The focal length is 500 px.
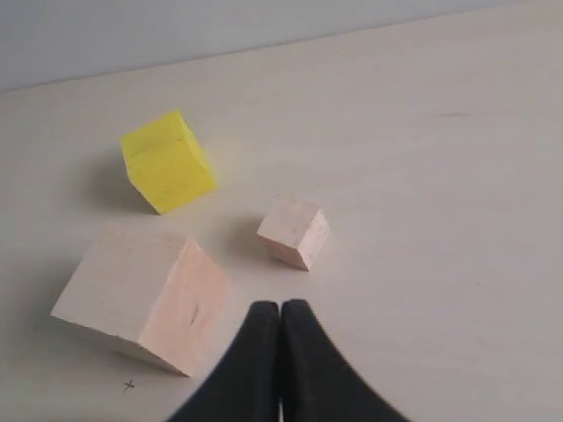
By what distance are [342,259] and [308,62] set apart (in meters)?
0.24

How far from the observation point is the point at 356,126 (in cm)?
46.3

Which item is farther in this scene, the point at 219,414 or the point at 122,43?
the point at 122,43

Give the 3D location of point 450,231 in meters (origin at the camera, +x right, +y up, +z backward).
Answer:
(0.127, -0.015, -0.379)

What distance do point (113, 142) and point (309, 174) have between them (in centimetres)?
23.6

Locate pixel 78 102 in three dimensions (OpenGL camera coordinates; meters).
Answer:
(-0.249, 0.133, -0.606)

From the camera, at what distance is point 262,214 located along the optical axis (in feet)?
1.43

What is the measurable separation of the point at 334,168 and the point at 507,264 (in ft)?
0.53

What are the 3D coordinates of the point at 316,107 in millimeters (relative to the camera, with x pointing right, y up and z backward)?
(34, 103, -491)

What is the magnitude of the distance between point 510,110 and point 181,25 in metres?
0.37

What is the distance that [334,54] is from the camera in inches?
20.77

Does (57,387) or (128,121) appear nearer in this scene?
(57,387)

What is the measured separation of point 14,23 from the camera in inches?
23.62

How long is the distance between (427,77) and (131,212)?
1.021ft

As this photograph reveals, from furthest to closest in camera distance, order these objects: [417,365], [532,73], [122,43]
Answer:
1. [122,43]
2. [532,73]
3. [417,365]

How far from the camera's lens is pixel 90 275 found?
1.165 ft

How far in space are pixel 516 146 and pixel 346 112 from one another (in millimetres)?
151

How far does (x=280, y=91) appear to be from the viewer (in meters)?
0.52

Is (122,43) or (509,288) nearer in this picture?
(509,288)

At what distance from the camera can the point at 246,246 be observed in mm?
423

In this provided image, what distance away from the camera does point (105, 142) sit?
55.0 cm

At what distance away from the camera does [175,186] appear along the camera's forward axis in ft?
1.49

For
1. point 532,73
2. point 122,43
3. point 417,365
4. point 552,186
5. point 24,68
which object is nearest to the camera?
point 417,365
